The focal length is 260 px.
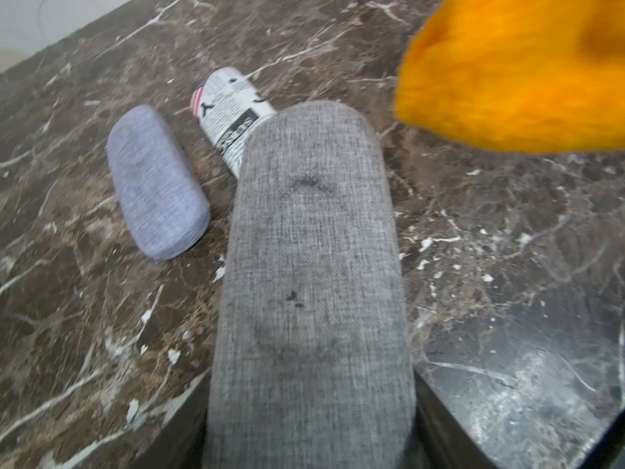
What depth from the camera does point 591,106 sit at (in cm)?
8.0

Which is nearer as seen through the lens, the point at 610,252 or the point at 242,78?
the point at 610,252

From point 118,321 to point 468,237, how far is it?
0.273m

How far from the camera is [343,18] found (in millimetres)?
322

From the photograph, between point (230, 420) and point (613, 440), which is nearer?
point (230, 420)

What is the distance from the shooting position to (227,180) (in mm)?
244

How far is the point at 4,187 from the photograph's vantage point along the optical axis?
281mm

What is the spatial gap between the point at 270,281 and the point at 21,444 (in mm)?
244

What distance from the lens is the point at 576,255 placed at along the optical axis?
0.181m

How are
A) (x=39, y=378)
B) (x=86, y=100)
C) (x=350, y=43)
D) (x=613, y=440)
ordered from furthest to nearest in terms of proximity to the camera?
(x=86, y=100) > (x=350, y=43) > (x=39, y=378) > (x=613, y=440)

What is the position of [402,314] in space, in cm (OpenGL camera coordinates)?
(2.7, -2.3, -8.0)

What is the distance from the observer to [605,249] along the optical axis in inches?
7.09

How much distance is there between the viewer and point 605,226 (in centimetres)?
18.6

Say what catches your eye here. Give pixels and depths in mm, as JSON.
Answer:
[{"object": "grey eyeglass case", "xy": [313, 284], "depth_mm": 78}]

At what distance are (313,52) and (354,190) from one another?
0.918 feet

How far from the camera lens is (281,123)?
0.104 m

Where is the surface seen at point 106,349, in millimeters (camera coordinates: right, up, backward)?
(-156, -81, -195)

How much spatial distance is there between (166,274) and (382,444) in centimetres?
20.2
